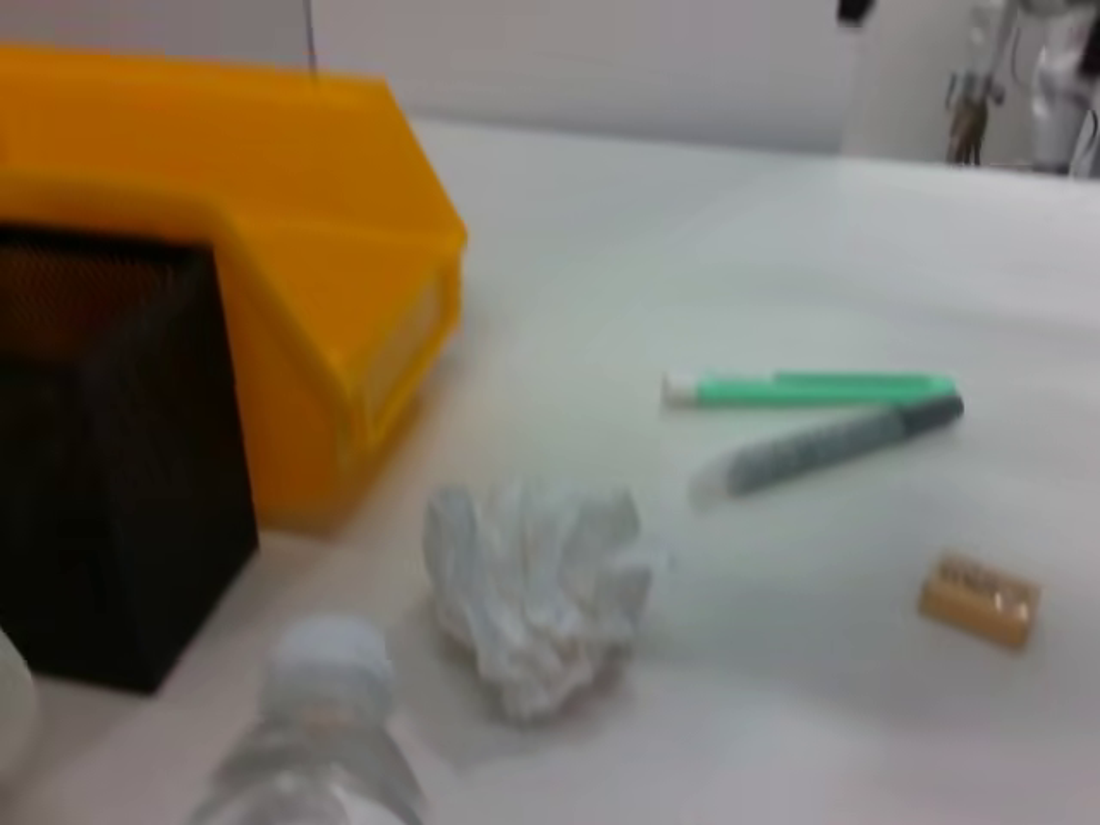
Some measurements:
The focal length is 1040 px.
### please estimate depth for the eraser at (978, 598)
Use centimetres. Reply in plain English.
The range from the camera to the eraser at (978, 598) is 33.4 cm.

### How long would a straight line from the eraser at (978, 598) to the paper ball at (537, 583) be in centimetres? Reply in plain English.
The eraser at (978, 598) and the paper ball at (537, 583) sit about 14.5 cm from each other.

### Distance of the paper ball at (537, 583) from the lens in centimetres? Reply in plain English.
The paper ball at (537, 583) lies at roughly 29.7 cm from the camera.

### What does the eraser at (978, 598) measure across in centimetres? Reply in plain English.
The span of the eraser at (978, 598) from edge to edge is 2.2 cm.

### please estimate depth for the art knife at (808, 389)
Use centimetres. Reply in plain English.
The art knife at (808, 389) sits 45.0 cm from the camera.

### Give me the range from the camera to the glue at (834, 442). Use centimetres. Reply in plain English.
The glue at (834, 442) is at a depth of 41.1 cm.

